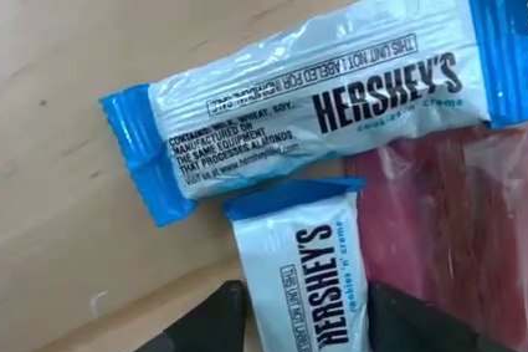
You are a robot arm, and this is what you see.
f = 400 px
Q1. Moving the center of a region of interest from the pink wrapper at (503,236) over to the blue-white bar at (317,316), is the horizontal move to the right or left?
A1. Left.

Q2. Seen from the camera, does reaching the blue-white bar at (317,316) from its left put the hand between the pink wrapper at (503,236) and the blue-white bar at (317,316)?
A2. No.

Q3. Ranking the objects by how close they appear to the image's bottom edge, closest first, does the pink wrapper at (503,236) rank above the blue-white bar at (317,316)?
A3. No.

